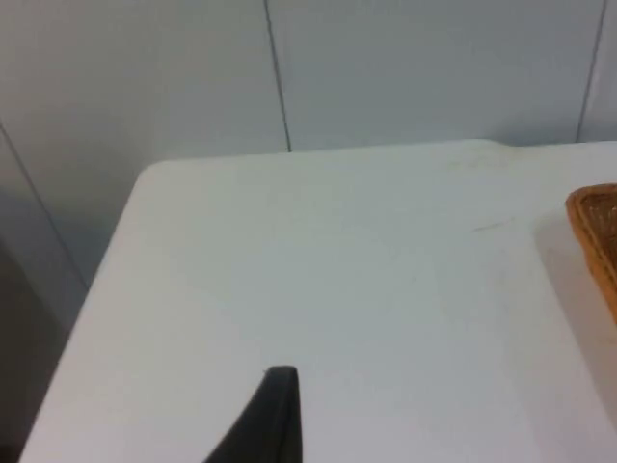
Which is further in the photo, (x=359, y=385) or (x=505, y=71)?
(x=505, y=71)

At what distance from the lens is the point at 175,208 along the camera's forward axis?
2.545 feet

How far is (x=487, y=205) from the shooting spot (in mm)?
723

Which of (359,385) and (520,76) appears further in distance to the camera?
(520,76)

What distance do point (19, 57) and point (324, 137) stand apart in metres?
0.408

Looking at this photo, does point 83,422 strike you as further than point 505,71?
No

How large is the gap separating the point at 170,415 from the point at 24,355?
2.443 feet

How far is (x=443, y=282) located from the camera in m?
0.627

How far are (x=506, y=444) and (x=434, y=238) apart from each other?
0.265 metres

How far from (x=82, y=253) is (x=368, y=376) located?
62.4 cm

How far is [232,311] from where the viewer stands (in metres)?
0.620

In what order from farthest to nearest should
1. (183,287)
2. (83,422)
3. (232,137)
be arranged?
1. (232,137)
2. (183,287)
3. (83,422)

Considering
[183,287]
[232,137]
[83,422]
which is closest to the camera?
[83,422]

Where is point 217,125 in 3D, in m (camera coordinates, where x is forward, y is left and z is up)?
(0.828, 0.133, 0.163)

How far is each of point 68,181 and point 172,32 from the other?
293 millimetres

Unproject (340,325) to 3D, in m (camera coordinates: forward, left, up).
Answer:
(0.591, -0.029, -0.083)

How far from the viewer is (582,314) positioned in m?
0.576

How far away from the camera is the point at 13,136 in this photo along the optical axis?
834 millimetres

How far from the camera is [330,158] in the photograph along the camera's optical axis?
838 mm

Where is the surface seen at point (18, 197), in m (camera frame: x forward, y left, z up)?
(0.902, 0.444, 0.068)

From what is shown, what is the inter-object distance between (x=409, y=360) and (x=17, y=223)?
2.254 ft

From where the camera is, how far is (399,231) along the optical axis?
0.701 meters

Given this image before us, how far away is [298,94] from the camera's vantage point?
31.54 inches
